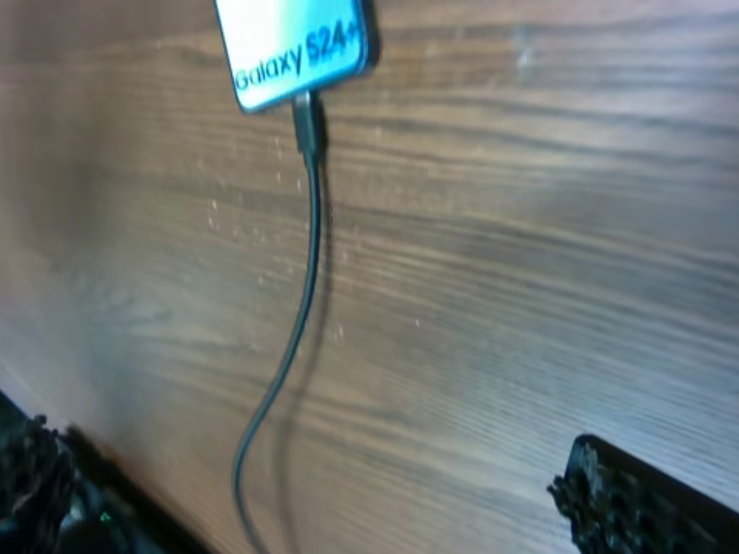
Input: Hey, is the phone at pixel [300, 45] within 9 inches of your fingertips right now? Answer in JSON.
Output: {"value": true}
